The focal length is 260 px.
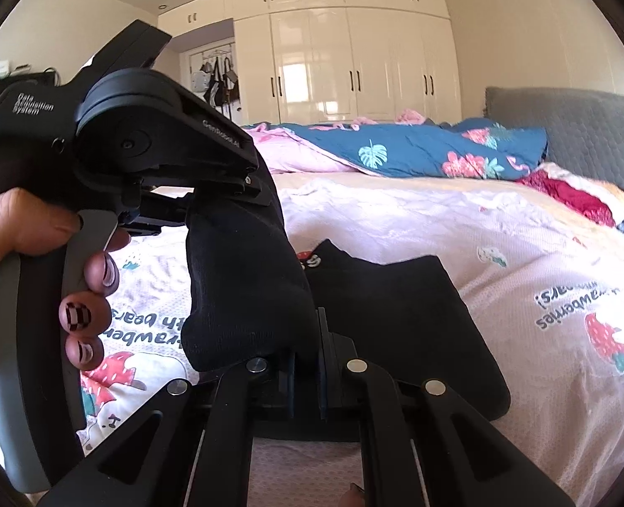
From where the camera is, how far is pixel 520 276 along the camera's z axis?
0.259 meters

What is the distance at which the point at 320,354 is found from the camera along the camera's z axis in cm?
8.5

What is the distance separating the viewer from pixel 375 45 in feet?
6.091

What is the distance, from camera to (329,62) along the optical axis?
199.7 centimetres

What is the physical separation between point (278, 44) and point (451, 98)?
1884 millimetres

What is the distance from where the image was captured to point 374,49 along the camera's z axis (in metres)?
1.879

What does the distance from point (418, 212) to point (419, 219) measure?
0.030m

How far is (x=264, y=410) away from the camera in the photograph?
0.063m

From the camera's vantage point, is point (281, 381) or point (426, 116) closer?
point (281, 381)

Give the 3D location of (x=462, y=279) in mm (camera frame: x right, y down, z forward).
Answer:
(191, 33, 283)

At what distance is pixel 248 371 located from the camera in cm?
7.4

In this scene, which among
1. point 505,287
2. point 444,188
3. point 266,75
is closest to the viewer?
point 505,287

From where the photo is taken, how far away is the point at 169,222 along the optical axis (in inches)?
5.78

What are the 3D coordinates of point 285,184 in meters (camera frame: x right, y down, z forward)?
(-0.091, -0.239, 0.859)

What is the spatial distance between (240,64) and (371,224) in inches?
101.71

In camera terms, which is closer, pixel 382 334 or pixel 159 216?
pixel 159 216

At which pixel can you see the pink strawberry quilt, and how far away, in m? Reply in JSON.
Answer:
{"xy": [494, 245], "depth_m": 0.349}

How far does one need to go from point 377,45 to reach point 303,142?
1.914m
